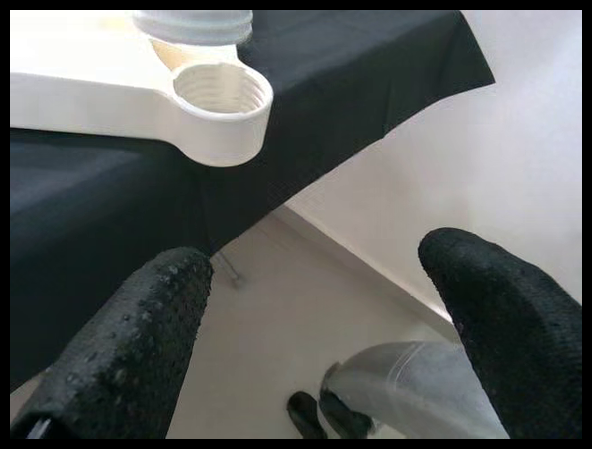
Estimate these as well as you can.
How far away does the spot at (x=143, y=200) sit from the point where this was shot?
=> approx. 224 mm
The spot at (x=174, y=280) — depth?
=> approx. 78 mm
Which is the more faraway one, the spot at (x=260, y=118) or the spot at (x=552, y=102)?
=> the spot at (x=552, y=102)
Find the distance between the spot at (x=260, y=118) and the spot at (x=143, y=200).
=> approx. 89 mm
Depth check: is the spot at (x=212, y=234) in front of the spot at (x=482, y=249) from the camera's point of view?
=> no
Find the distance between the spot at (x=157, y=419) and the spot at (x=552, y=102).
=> approx. 638 mm
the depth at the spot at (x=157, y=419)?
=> approx. 67 mm
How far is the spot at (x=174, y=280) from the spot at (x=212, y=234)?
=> approx. 225 mm
